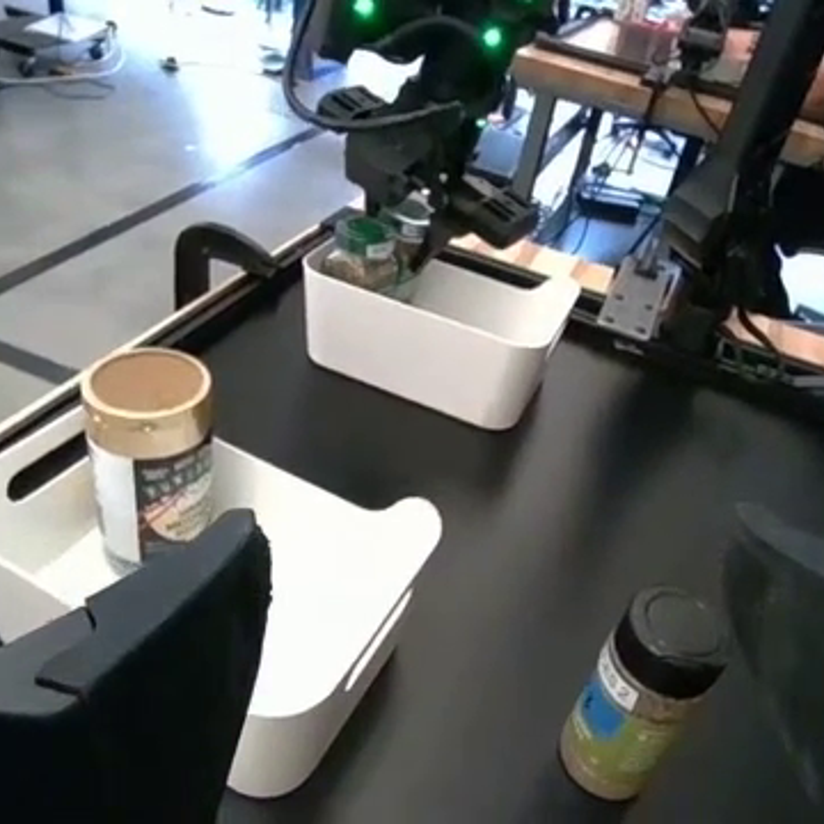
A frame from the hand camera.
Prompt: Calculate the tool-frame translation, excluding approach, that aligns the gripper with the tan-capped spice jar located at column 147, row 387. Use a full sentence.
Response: In the gripper's frame, pointing the fingers straight at the tan-capped spice jar located at column 147, row 387 calls for a shift of 15 cm left and 5 cm down.

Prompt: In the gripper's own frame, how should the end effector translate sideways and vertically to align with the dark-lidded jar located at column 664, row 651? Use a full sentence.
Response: In the gripper's own frame, pointing the fingers straight at the dark-lidded jar located at column 664, row 651 calls for a shift of 8 cm right and 13 cm down.

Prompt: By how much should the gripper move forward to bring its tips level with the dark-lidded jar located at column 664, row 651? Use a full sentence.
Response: For the fingertips to be even with the dark-lidded jar located at column 664, row 651, the arm must advance 14 cm.

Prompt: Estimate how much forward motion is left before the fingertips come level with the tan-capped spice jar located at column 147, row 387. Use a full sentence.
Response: In the pointing direction, the distance still to close between the jaws and the tan-capped spice jar located at column 147, row 387 is 25 cm.

